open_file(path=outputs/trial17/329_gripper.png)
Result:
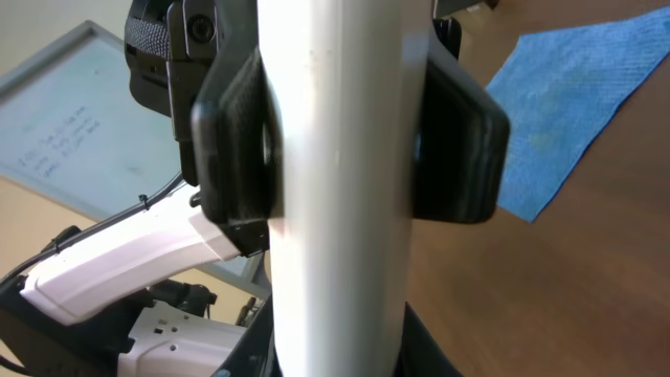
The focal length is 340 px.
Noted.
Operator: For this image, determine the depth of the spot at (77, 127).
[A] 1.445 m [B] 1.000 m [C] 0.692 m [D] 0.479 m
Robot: [A]
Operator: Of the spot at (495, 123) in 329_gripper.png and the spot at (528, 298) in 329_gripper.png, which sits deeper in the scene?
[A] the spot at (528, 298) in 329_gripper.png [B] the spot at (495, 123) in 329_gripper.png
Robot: [A]
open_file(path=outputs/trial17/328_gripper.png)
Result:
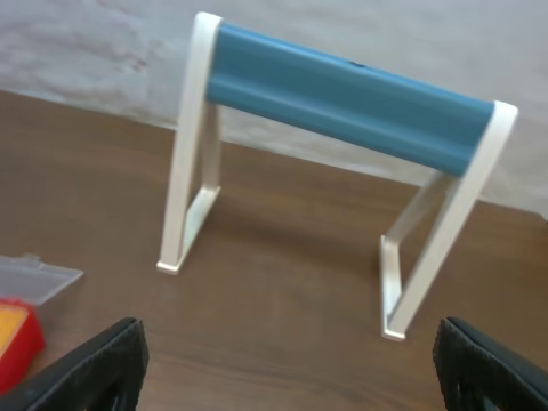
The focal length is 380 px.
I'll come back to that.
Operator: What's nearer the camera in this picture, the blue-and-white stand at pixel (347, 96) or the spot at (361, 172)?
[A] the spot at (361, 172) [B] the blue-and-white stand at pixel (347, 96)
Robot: [B]
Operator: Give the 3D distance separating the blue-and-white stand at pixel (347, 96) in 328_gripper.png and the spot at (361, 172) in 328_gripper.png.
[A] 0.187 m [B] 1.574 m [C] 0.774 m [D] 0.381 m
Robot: [D]
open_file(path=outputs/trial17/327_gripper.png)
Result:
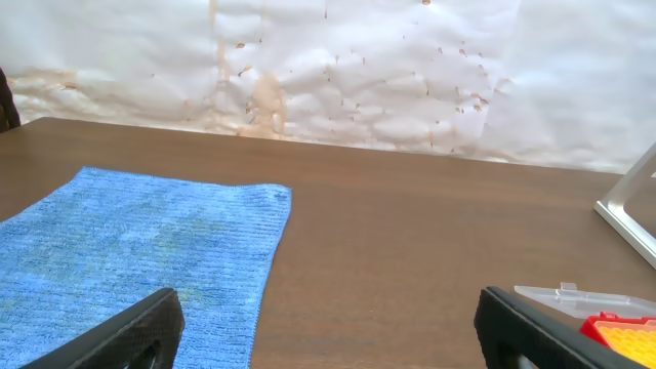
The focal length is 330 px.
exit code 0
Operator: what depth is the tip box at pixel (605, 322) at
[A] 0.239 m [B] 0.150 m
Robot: [A]
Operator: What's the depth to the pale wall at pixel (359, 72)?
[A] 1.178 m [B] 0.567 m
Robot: [B]
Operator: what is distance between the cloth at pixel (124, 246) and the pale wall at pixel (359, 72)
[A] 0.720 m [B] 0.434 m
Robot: [B]
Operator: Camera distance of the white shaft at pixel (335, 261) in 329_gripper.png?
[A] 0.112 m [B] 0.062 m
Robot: [B]
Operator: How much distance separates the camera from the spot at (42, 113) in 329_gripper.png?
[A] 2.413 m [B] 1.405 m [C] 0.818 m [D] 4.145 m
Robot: [B]
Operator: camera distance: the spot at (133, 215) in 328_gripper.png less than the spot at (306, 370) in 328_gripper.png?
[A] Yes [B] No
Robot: [B]
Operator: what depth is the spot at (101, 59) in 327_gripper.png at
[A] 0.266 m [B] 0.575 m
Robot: [B]
